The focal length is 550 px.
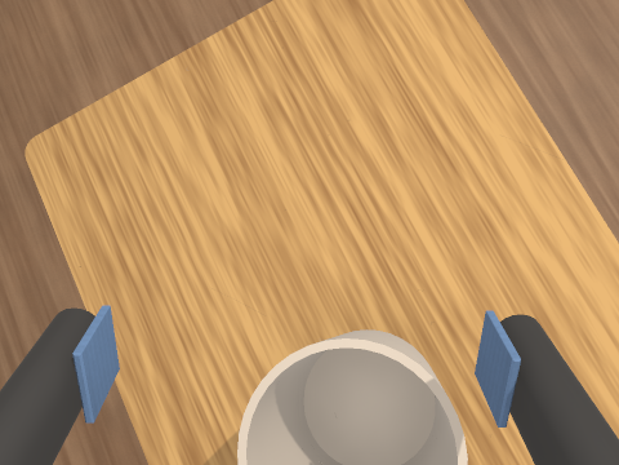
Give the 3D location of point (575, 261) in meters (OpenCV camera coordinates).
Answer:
(0.135, 0.015, 0.280)

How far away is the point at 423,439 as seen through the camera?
275mm

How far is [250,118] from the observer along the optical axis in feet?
1.05

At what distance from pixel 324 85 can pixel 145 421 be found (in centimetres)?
21.2

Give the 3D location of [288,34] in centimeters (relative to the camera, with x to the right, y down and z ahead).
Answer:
(-1.2, -11.6, 32.3)

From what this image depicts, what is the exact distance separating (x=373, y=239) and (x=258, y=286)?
2.67 inches

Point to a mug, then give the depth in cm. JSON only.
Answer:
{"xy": [352, 408], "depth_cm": 28.3}

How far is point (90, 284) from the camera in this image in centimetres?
32.0

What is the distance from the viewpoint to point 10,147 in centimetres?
34.3

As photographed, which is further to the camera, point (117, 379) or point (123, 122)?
point (123, 122)

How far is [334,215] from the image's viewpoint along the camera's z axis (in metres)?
0.30

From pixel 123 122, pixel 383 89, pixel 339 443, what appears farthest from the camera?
pixel 123 122

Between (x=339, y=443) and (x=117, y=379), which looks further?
(x=117, y=379)

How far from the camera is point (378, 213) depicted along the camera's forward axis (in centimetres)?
29.9

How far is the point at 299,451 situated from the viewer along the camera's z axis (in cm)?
24.9

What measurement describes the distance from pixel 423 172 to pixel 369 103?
1.95 inches

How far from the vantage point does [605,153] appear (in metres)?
0.28

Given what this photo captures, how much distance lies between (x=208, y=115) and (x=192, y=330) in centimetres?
12.4
